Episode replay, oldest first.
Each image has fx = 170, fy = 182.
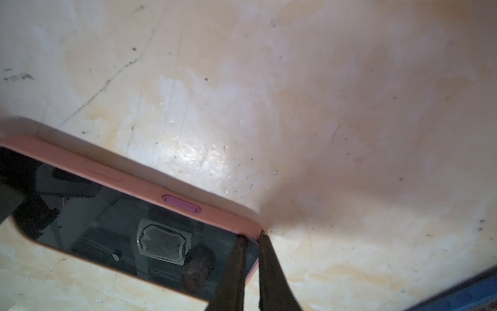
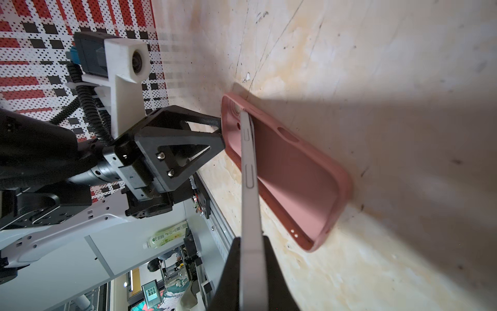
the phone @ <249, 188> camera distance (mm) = 85
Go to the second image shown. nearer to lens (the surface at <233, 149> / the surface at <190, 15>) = surface at <233, 149>
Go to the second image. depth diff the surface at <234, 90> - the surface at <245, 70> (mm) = 27
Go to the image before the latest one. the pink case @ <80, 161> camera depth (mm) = 89
